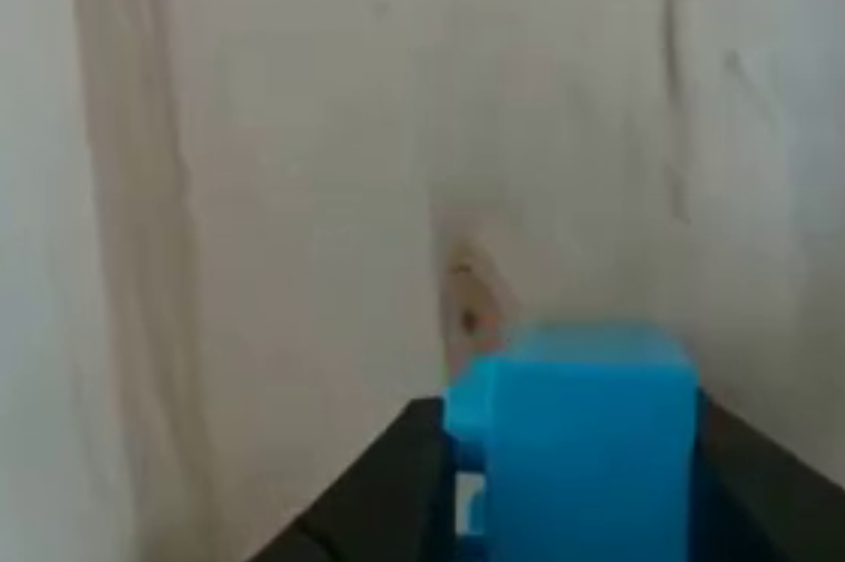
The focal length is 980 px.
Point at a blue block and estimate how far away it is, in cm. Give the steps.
Pixel: (574, 406)
Edges: (484, 515), (686, 515)
Apparent size = 686 - 484 = 202 px
Physical size: about 1.8 cm
Depth = focal length * physical size / apparent size = 980 * 1.8 / 202 = 8.7 cm
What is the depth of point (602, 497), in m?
0.09
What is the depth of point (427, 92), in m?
0.12
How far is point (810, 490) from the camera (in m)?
0.08
